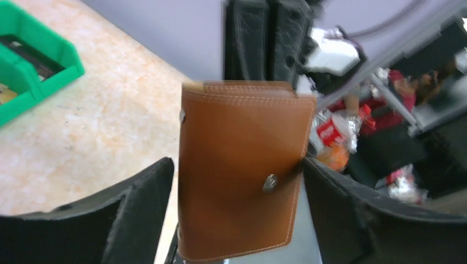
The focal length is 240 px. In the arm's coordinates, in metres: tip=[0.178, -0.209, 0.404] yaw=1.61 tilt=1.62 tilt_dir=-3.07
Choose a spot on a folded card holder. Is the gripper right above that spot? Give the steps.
Folded card holder: at (242, 165)
Going straight down, the gripper lands: below the picture
Error right in the picture ≈ -0.010 m
Error up in the picture ≈ -0.016 m (as if seen from straight overhead; perspective puts the point's pixel above the landing spot)
Picture right, in the arm's axes = (cos(yaw), sin(yaw)) = (cos(1.61), sin(1.61)) = (-0.039, 0.999)
Picture up, in the arm's axes = (-sin(yaw), cos(yaw)) = (-0.999, -0.039)
Move = error right * picture right + error up * picture up = -0.010 * (-0.039, 0.999) + (-0.016) * (-0.999, -0.039) = (0.016, -0.009) m
New position = tip + move = (0.178, -0.209) + (0.016, -0.009) = (0.194, -0.218) m
Distance to move = sqrt(0.016^2 + (-0.009)^2) = 0.018 m
Lined up (within 0.02 m)? 0.018 < 0.02, so yes
